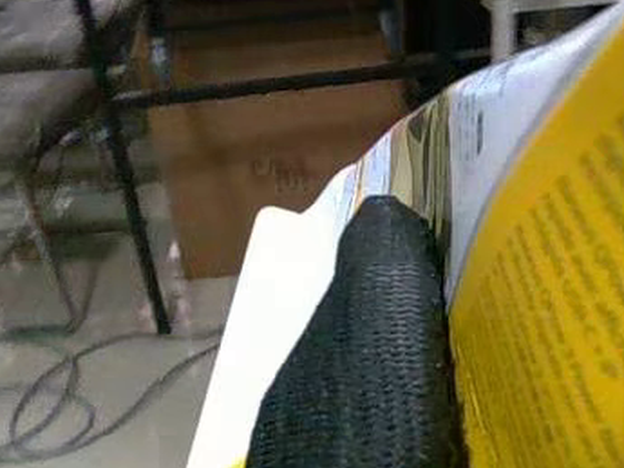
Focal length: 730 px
- the depth at the spot at pixel (547, 261)? (Unit: cm) Tell me briefly.
- 6.2 cm from the camera.
- the depth at the spot at pixel (469, 94)? (Unit: cm) Tell me briefly.
- 8.2 cm from the camera.
- the depth at the spot at pixel (485, 100)? (Unit: cm) Tell me briefly.
- 7.6 cm from the camera.
- the depth at the spot at pixel (516, 358)? (Unit: cm) Tell me briefly.
- 6.4 cm from the camera.
- the depth at the spot at pixel (615, 47)? (Unit: cm) Tell me briefly.
- 6.1 cm from the camera.
